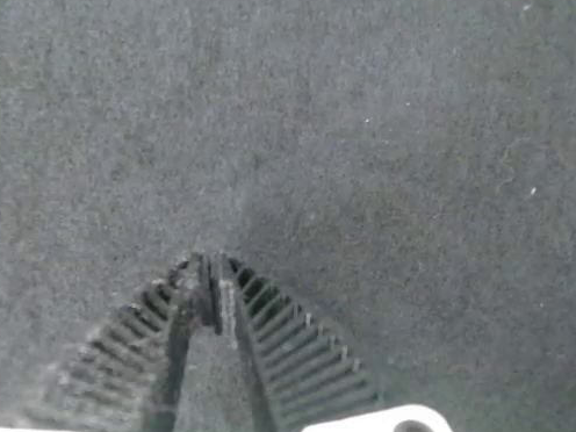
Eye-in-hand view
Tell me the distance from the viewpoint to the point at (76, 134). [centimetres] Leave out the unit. 13.3
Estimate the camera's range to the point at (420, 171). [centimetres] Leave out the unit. 14.3
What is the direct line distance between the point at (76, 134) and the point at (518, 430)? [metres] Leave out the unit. 0.145
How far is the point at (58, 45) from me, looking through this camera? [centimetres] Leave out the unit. 13.1
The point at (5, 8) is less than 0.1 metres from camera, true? no
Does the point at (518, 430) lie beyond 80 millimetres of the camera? yes
